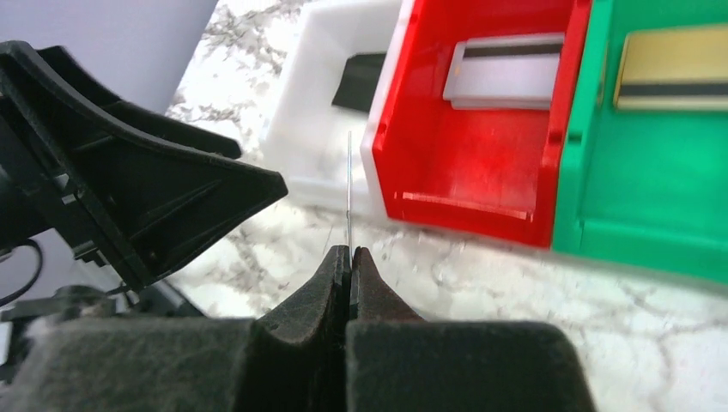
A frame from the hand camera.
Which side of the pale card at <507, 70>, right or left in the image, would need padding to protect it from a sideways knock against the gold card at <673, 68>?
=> Right.
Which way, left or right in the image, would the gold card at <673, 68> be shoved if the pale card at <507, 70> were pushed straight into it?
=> Right.
